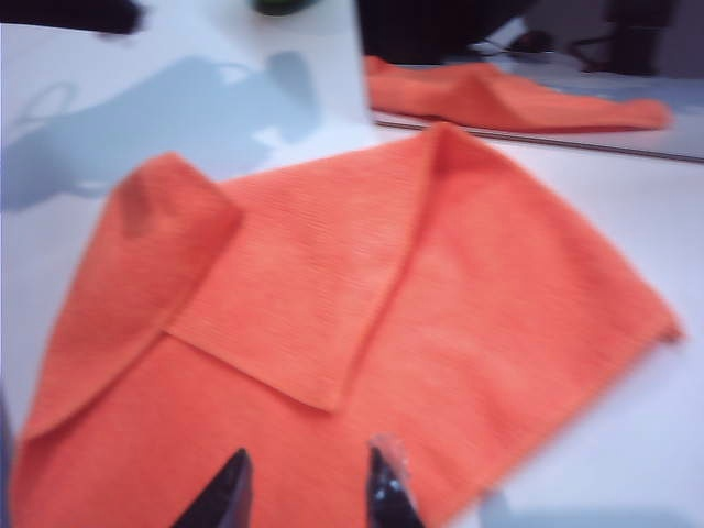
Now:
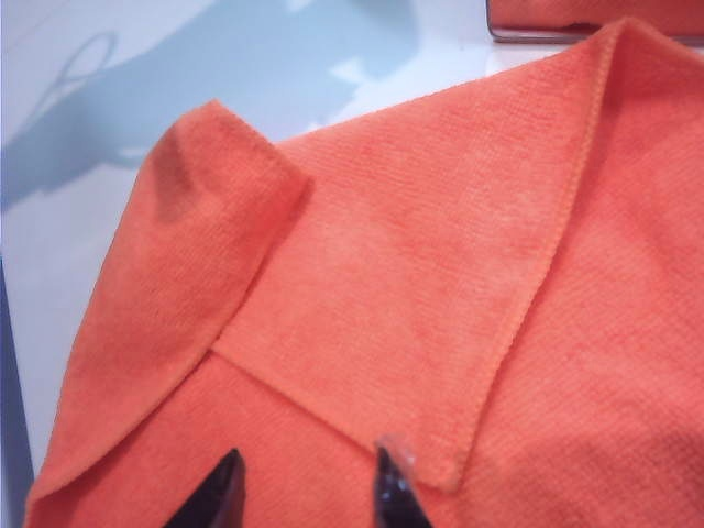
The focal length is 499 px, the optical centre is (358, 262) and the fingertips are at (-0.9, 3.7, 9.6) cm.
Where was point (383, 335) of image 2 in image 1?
[292, 318]
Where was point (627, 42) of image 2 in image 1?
[447, 136]
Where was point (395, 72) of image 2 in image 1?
[303, 138]
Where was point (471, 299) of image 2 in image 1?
[351, 293]
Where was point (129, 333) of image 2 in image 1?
[100, 318]
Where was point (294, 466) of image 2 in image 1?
[229, 409]
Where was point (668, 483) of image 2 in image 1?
[463, 400]
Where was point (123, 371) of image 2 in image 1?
[94, 347]
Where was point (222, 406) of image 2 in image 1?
[174, 371]
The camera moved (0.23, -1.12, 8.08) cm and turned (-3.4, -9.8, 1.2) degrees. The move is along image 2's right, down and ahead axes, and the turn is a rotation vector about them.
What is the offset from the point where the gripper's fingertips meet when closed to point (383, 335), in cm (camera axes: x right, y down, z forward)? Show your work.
Match in image 1: (292, 318)
Lens distortion: small
Without the rotation = (292, 318) rotated by (3.4, 9.8, -1.2) degrees = (379, 288)
Disparity in y = 288 − 335 = -47 px
Pixels from centre = 288 − 262 = 26 px
Depth = (focal length × move down − pixels from centre × move ahead) ÷ disparity = (499 × (-1.12) − 26 × 8.08) ÷ (-47) = (-558.88 − 210.08) ÷ (-47) = -768.96 ÷ (-47) = 16.4 cm
Right of the camera = (x − centre x) × depth ÷ focal length = (383 − 358) × 16.4 ÷ 499 = 0.8 cm
Down from the camera = (y − centre y) × depth ÷ focal length = (335 − 262) × 16.4 ÷ 499 = 2.4 cm
From the fingertips = (right, down, depth) − fingertips = (0.8, 2.4, 16.4) − (-0.9, 3.7, 9.6) = (1.7, -1.3, 6.8) cm
Would the fingertips close on that exact spot? no
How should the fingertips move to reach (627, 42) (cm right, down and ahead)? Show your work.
Match in image 1: (447, 136)
Lens distortion: small
Without the rotation = (447, 136) rotated by (3.4, 9.8, -1.2) degrees = (538, 94)
Disparity in x = 538 − 627 = -89 px
Pixels from centre = 538 − 358 = 180 px
Depth = (focal length × move right − pixels from centre × move ahead) ÷ disparity = (499 × 0.23 − 180 × 8.08) ÷ (-89) = (114.77 − 1454.4) ÷ (-89) = -1339.63 ÷ (-89) = 15.1 cm
Right of the camera = (x − centre x) × depth ÷ focal length = (627 − 358) × 15.1 ÷ 499 = 8.1 cm
Down from the camera = (y − centre y) × depth ÷ focal length = (42 − 262) × 15.1 ÷ 499 = -6.7 cm
From the fingertips = (right, down, depth) − fingertips = (8.1, -6.7, 15.1) − (-0.9, 3.7, 9.6) = (9.0, -10.4, 5.5) cm
Would the fingertips close on that exact spot? no
